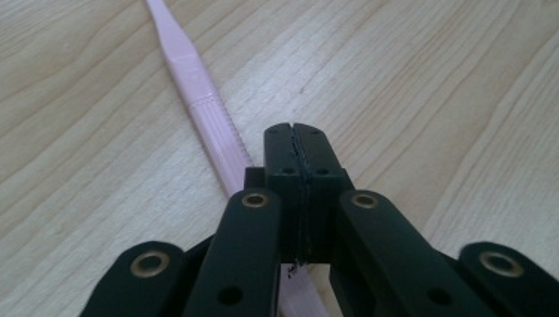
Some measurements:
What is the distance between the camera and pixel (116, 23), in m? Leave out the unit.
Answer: 0.127
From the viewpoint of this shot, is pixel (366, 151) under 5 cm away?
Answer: no
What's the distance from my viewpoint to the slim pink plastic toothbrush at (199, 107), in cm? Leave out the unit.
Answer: 11.9
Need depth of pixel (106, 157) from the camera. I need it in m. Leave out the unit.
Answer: 0.110
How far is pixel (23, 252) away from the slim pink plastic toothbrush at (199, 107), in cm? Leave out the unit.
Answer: 7.2
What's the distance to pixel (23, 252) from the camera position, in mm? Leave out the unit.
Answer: 97
